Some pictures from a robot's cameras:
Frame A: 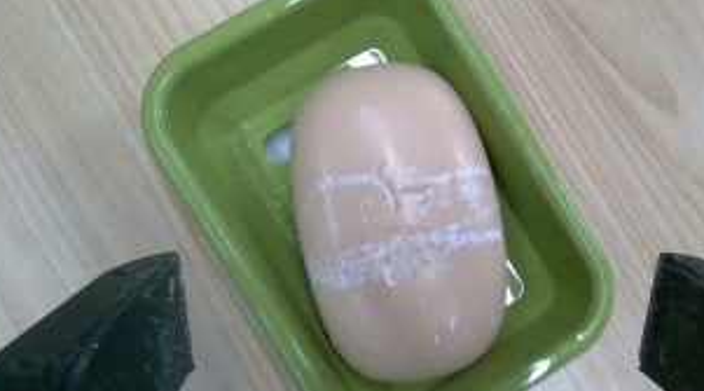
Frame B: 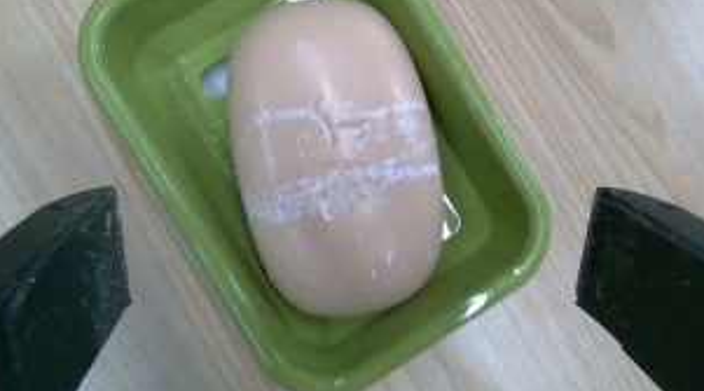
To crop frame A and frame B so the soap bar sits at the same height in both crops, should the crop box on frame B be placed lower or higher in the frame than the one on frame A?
higher

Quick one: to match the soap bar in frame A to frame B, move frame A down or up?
up

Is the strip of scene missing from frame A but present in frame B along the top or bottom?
bottom

